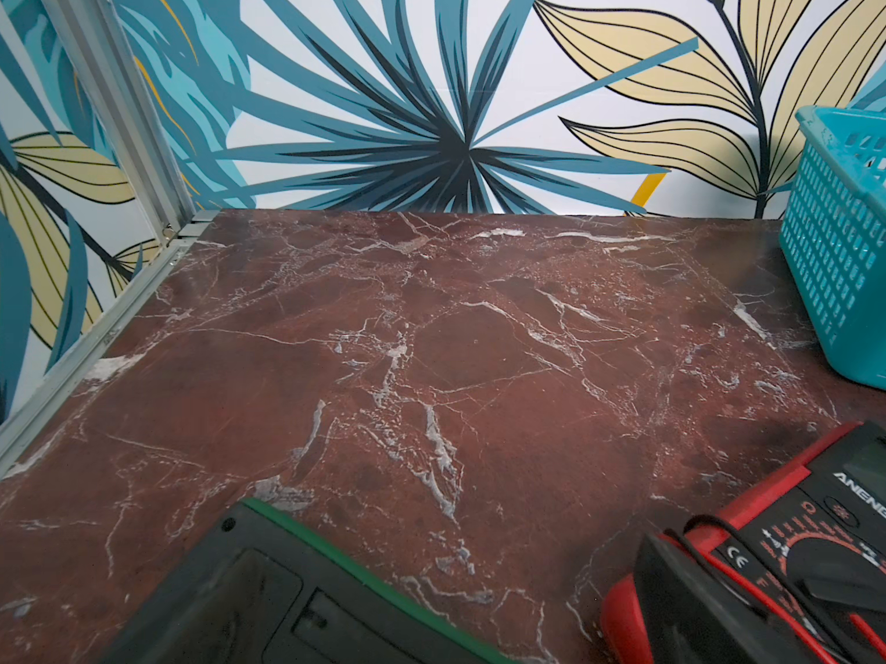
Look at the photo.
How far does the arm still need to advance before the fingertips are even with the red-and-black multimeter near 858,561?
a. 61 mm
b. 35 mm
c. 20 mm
b.
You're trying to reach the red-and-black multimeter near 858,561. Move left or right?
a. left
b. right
b.
